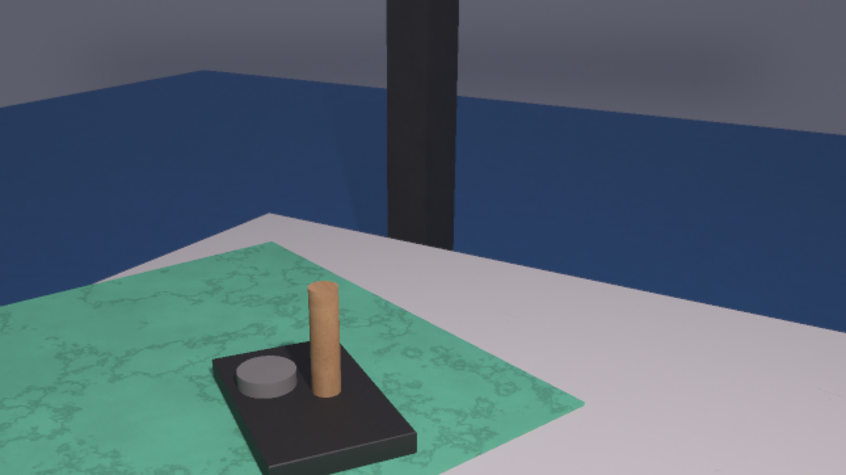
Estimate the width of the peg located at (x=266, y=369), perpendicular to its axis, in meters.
0.04 m.
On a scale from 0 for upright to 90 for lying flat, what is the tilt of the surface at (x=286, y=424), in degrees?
90°.
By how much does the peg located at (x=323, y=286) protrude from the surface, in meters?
0.07 m.
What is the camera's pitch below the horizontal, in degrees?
19°.
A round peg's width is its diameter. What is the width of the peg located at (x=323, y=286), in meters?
0.02 m.
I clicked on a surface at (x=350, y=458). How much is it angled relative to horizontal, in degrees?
90°.
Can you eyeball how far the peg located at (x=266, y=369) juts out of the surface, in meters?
0.01 m.
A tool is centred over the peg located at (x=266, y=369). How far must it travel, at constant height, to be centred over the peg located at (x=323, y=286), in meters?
0.04 m.
